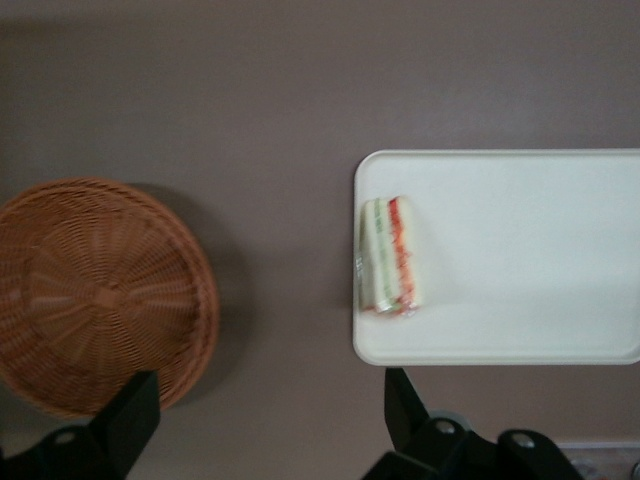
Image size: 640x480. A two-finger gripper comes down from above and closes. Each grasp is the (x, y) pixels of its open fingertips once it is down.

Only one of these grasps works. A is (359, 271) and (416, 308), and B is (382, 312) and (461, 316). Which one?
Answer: A

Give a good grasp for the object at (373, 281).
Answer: [[360, 301], [421, 260]]

